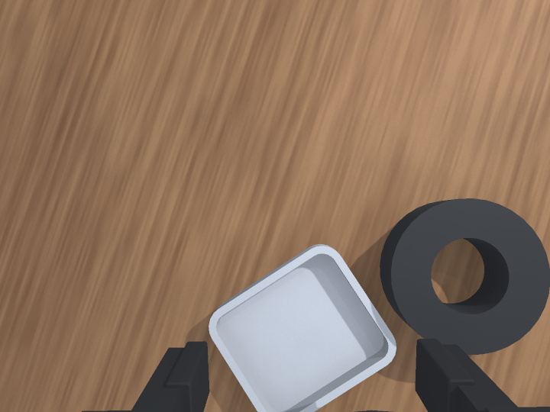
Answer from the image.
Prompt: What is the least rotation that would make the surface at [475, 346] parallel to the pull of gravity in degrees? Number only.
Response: 90

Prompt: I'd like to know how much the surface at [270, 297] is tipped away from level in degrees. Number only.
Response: 0

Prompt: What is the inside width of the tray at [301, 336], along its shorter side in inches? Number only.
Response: 2

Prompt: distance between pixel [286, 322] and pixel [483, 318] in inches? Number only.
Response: 3

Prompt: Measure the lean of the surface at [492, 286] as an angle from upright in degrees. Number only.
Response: 0

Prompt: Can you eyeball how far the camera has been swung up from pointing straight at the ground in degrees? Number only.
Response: 3

